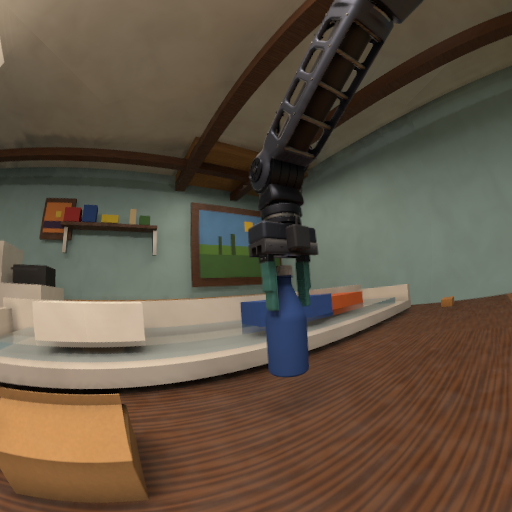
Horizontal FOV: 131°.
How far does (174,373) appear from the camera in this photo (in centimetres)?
47.0

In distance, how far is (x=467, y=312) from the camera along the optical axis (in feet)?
2.442

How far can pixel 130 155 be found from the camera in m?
2.119

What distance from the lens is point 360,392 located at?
0.373 m

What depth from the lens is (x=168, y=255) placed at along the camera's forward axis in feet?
9.462

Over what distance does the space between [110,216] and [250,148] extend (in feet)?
6.413

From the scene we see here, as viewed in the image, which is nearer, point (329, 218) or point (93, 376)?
point (93, 376)

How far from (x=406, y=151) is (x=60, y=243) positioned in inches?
168.47

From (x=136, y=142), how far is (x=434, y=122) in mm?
3382

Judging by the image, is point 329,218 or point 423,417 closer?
point 423,417

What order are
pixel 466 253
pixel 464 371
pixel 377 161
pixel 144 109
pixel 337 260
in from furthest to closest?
pixel 337 260
pixel 377 161
pixel 144 109
pixel 466 253
pixel 464 371

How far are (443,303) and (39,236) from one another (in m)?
4.117

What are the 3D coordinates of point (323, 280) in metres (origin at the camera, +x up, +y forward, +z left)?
(-0.338, 2.984, -0.932)

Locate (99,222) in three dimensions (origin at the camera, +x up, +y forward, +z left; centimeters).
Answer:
(44.1, 242.4, 205.8)

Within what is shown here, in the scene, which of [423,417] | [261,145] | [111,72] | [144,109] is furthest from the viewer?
[261,145]

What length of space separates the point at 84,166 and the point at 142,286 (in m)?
1.928

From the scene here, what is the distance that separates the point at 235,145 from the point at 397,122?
2020 mm

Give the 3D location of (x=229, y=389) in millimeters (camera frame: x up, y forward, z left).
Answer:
(-323, 473, 64)

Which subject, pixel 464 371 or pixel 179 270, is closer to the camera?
pixel 464 371

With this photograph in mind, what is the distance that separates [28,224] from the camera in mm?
1828

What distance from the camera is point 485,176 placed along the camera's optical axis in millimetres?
1173

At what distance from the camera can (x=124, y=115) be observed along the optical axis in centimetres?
169.6

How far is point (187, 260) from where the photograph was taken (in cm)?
301.8
